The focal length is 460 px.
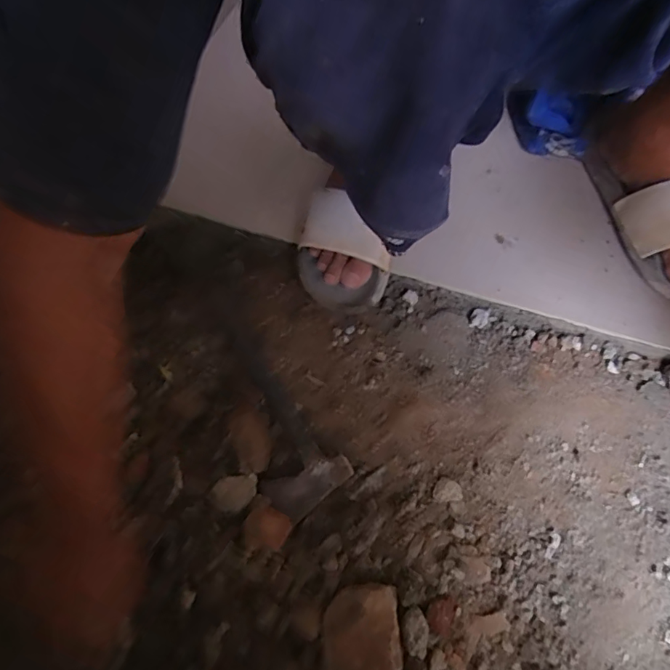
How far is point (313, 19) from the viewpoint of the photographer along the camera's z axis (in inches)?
8.32

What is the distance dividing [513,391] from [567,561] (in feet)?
0.57

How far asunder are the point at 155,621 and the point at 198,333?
0.30 metres

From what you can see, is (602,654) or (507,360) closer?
(602,654)

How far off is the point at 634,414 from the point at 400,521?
11.34 inches

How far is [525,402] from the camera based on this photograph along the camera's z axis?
1.672 ft

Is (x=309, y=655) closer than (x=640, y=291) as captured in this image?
Yes

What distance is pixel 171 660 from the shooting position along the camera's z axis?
430 millimetres

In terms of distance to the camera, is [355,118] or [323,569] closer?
[355,118]

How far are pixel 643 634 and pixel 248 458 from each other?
0.41 metres

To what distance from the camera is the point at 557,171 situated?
60.7 cm

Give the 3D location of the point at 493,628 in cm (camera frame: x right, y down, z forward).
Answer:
(15.0, 27.7, 43.5)

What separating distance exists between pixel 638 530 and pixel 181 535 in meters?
0.46

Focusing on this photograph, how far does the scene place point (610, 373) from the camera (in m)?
0.53

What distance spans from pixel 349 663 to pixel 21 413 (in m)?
0.45

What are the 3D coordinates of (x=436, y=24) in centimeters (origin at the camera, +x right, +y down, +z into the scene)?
(4.4, -13.5, 20.1)

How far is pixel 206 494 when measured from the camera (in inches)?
19.11

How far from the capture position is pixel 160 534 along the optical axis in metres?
0.46

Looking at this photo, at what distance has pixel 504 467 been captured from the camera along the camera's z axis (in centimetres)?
48.5

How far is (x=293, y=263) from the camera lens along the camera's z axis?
1.946ft

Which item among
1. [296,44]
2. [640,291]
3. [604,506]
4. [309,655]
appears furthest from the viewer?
[640,291]

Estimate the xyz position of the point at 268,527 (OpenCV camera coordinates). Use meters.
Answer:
(-0.065, 0.188, 0.452)

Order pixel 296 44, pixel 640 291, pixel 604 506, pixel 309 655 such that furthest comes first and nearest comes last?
1. pixel 640 291
2. pixel 604 506
3. pixel 309 655
4. pixel 296 44
